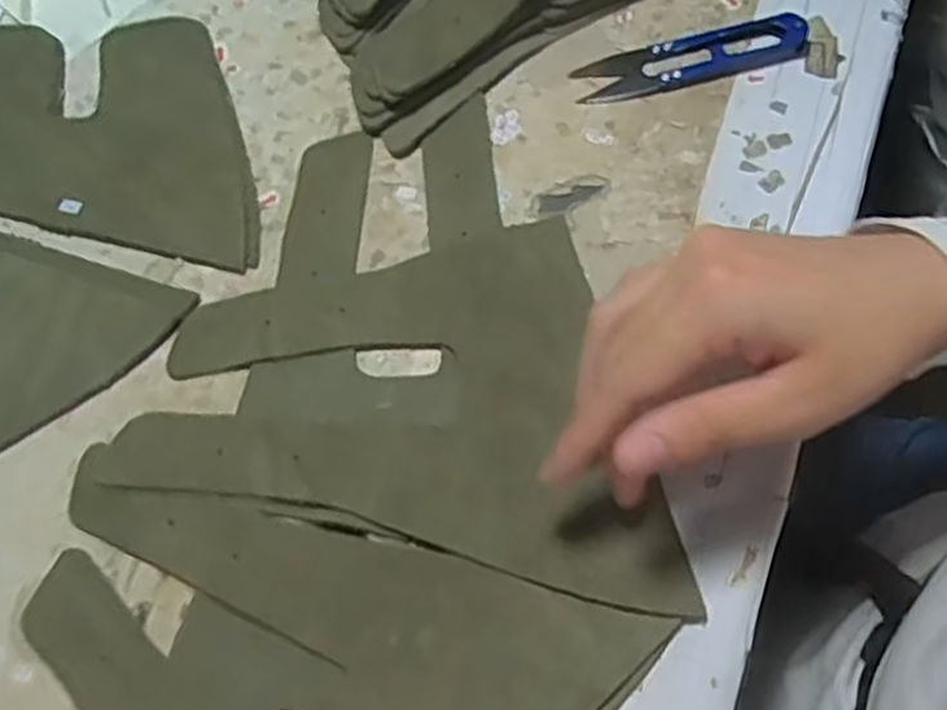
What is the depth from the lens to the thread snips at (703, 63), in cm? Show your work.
Opposite edges: (572, 78), (808, 21)
Physical size across the view ≈ 10.5 cm
Size in the image = √((808 − 572)² + (78 − 21)²) = 243 px
Focal length ≈ 880 px
Depth = focal length × physical size ÷ size in the image = 880 × 10.5 ÷ 243 = 38.0 cm
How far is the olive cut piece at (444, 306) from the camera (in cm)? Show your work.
Opposite edges: (314, 148), (694, 621)
Physical size across the view ≈ 23.3 cm
Size in the image = √((694 − 314)² + (621 − 148)²) = 607 px
Depth = focal length × physical size ÷ size in the image = 880 × 23.3 ÷ 607 = 33.8 cm
